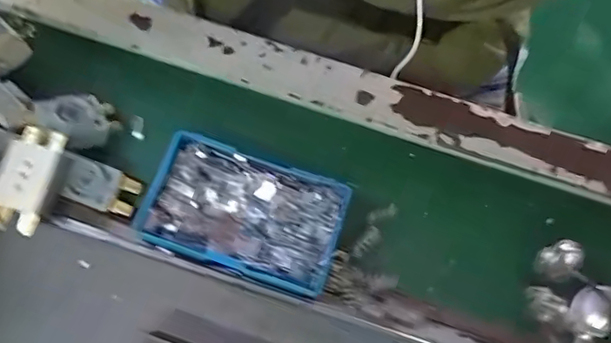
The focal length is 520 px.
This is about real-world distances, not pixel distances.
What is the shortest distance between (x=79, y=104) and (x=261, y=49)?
125 millimetres

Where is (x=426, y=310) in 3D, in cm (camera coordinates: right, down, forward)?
(7.4, 8.5, 32.1)

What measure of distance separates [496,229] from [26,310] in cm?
29.9

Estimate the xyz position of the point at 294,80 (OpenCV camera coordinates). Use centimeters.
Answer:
(-0.8, -6.3, 36.0)

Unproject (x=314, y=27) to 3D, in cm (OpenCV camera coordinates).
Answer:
(0.7, -10.4, 37.7)

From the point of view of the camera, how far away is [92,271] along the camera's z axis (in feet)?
0.97

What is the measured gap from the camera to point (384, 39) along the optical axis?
38.0 cm

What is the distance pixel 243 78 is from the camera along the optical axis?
358mm

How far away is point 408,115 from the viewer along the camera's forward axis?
359 millimetres

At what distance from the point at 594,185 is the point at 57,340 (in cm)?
34.3

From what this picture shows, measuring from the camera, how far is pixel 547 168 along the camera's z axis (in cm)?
34.7

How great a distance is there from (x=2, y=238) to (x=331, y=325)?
0.19 m

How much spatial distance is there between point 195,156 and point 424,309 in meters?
0.17

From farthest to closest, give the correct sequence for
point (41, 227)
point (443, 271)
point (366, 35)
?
point (366, 35) > point (443, 271) > point (41, 227)

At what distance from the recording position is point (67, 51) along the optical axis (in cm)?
40.7

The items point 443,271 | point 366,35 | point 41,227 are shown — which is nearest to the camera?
point 41,227

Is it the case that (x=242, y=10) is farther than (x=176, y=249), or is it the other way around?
(x=242, y=10)

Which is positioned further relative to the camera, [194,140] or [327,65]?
[327,65]

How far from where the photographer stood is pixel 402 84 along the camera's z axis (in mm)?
364

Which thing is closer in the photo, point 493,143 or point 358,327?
point 358,327

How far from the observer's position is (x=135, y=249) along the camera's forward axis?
309 millimetres

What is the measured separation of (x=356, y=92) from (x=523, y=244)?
0.517ft

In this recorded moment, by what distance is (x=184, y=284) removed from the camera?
305mm
